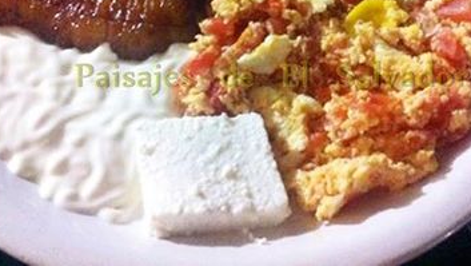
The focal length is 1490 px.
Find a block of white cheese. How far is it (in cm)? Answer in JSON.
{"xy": [208, 175], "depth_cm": 54.7}
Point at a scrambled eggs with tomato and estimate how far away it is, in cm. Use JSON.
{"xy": [350, 66], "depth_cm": 57.9}
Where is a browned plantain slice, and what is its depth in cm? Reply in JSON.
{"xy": [70, 6], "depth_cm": 60.2}
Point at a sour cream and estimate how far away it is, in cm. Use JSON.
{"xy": [63, 112], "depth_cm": 57.7}
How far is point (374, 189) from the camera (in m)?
0.552
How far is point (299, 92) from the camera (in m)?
0.580
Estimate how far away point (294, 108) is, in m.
0.570
